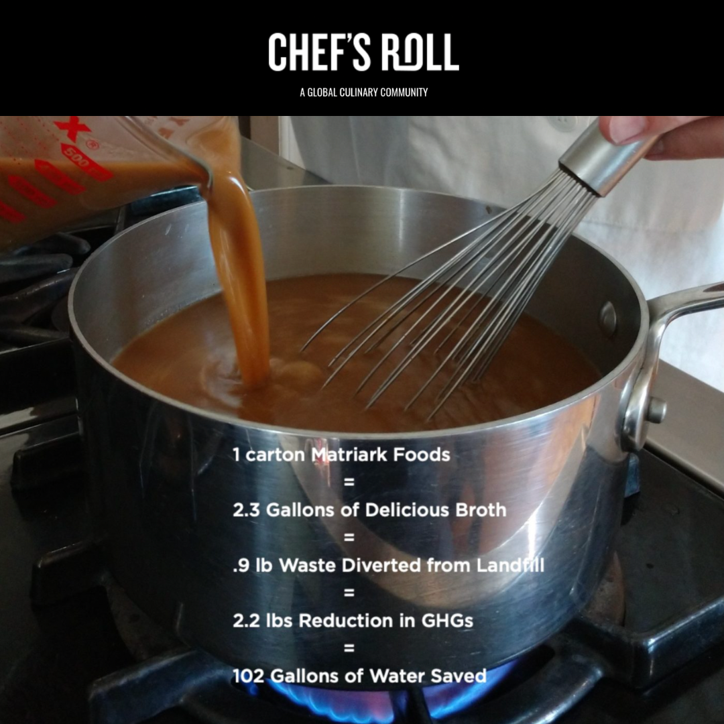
The vector from the whisk handle seen at (602, 159) to the metal whisk seen at (488, 276) has a length of 2.8 in.
